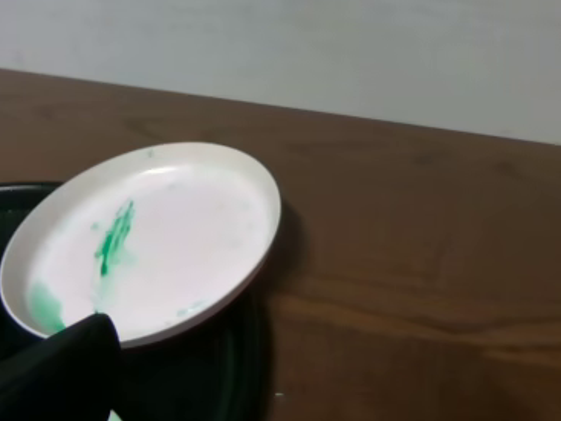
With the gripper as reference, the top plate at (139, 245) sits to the left.
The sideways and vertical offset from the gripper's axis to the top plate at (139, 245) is 15.2 centimeters to the left and 11.8 centimeters down.
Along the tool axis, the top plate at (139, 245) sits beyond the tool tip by 22.0 centimeters.
